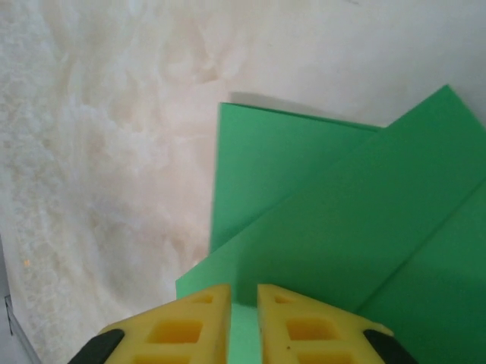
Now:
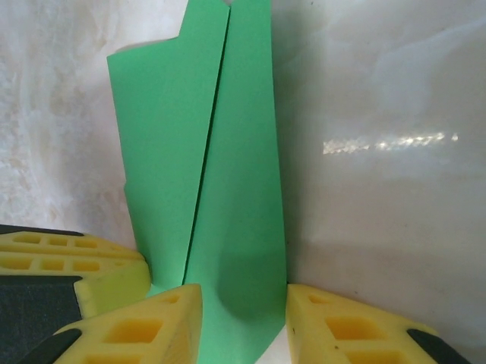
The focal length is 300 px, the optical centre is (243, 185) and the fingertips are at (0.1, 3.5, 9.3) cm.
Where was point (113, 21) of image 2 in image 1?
[236, 58]
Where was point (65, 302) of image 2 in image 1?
out of view
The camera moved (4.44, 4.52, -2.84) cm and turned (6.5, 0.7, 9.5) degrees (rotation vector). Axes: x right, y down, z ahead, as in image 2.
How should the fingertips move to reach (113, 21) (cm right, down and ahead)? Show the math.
Same point in image 1: (236, 58)
Lens distortion: small
With the camera's turn undone = (236, 58) rotated by (-6.5, -0.7, -9.5) degrees = (215, 99)
Parallax in x = 215 - 113 = 102 px
Pixels from centre = 215 - 243 = -28 px
Depth = (focal length * move right - pixels from centre * move ahead) / parallax = (300 * 4.44 - (-28) * (-2.84)) / 102 = (1332 - 79.52) / 102 = 1252.48 / 102 = 12.3 cm
Right of the camera = (x - centre x) * depth / focal length = (113 - 243) * 12.3 / 300 = -5.3 cm
Down from the camera = (y - centre y) * depth / focal length = (21 - 185) * 12.3 / 300 = -6.7 cm
Offset = (right, down, depth) - fingertips = (-5.3, -6.7, 12.3) - (0.1, 3.5, 9.3) = (-5.4, -10.2, 3.0) cm
Would closing now pinch that exact spot? no
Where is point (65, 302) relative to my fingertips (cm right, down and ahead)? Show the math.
Same point in image 1: out of view, so can't triangulate
Depth ~ 10.0 cm
Right of the camera = (x - centre x) * depth / focal length = (65 - 243) * 10.0 / 300 = -5.9 cm
Down from the camera = (y - centre y) * depth / focal length = (302 - 185) * 10.0 / 300 = 3.9 cm
Offset = (right, down, depth) - fingertips = (-5.9, 3.9, 10.0) - (0.1, 3.5, 9.3) = (-6.0, 0.4, 0.7) cm
Would closing now pinch that exact spot? no
